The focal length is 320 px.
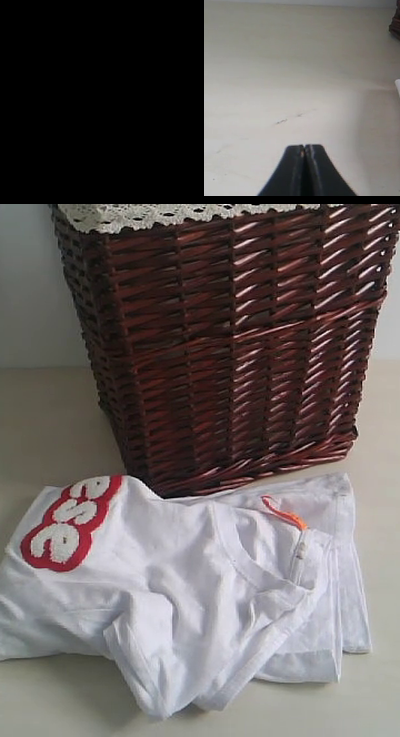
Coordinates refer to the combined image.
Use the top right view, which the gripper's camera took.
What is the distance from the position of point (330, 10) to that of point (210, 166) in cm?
43.2

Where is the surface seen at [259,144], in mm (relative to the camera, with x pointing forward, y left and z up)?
(357, 47, -51)

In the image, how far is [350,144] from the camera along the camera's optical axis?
14.33 inches

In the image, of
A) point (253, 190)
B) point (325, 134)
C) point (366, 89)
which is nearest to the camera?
point (253, 190)

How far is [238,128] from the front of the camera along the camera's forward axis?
374mm

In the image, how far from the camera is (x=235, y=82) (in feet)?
1.454

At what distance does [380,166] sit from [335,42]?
0.265 metres

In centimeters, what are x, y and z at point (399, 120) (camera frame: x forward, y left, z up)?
(40.0, -12.0, -2.7)

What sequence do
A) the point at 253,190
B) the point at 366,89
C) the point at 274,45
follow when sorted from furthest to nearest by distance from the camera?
1. the point at 274,45
2. the point at 366,89
3. the point at 253,190

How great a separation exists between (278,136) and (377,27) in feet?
1.101

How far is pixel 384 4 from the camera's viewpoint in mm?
665

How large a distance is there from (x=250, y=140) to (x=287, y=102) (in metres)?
0.078

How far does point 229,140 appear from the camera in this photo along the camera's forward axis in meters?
0.360

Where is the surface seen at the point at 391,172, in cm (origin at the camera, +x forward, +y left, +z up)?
(33.6, -9.1, -7.6)

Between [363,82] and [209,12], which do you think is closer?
[363,82]

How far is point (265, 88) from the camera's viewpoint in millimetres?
436

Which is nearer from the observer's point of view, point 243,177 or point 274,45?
point 243,177

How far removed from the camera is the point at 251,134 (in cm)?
36.8

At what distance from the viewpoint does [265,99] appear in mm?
419

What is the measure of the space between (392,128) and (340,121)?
0.202ft

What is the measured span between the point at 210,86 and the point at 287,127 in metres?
0.130

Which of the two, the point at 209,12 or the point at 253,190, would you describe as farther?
the point at 209,12

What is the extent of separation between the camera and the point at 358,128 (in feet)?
1.261
